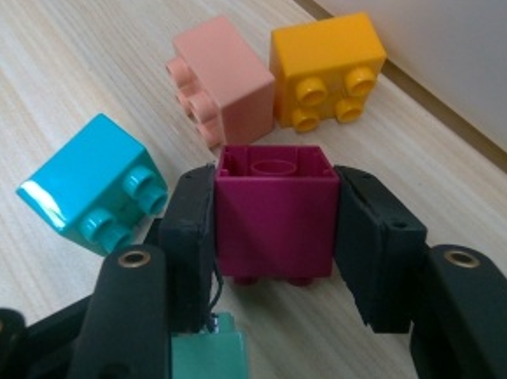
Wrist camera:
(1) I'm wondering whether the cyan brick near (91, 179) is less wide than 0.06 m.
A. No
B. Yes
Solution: B
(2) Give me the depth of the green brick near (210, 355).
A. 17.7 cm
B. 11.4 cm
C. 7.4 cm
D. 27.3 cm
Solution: C
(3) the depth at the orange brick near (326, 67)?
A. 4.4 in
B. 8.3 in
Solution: A
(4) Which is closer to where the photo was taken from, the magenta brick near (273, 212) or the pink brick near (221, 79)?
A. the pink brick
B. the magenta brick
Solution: B
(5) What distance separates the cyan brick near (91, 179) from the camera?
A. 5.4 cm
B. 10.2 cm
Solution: B
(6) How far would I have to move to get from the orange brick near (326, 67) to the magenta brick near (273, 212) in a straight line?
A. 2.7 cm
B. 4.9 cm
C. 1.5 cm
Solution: B
